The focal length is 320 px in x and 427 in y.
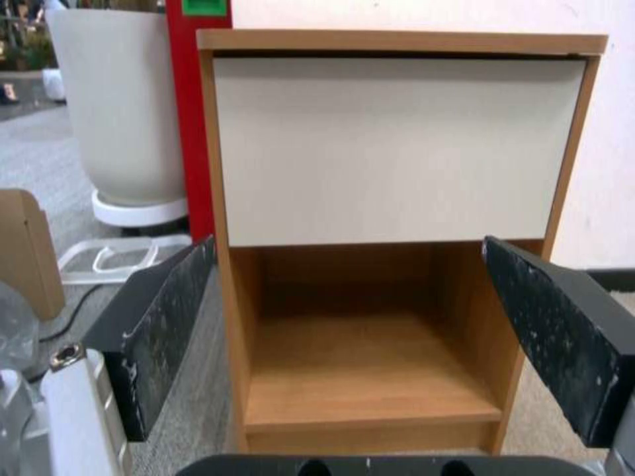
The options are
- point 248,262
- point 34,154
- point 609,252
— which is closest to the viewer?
point 248,262

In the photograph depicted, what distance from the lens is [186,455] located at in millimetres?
491

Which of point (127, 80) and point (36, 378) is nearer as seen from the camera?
point (36, 378)

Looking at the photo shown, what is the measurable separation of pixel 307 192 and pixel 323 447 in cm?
29.7

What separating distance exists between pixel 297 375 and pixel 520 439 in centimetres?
37.2

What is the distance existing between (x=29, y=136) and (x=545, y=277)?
9.520ft

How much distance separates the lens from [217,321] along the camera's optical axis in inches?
28.98

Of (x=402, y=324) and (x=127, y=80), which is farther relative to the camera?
(x=127, y=80)

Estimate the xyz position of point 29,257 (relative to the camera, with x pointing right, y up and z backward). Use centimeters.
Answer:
(-59.7, -2.9, -66.4)

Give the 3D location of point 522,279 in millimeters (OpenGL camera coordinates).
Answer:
(63, -9, -99)

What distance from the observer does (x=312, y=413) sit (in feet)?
1.510

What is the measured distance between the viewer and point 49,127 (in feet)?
7.786

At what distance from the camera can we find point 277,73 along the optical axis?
297 millimetres

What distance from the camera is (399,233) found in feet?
1.183

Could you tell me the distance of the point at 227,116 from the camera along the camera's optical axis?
0.310m

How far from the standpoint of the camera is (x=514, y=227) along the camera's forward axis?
365mm

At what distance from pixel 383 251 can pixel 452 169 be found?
1.223ft

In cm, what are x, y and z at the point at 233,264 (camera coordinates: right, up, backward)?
(-10.0, -2.2, -38.6)

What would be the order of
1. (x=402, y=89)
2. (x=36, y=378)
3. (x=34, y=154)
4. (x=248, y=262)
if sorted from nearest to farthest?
(x=402, y=89) → (x=248, y=262) → (x=36, y=378) → (x=34, y=154)

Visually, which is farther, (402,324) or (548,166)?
(402,324)

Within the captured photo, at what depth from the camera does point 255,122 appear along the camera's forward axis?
314 mm

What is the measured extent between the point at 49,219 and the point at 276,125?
1262 millimetres

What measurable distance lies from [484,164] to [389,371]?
291 mm
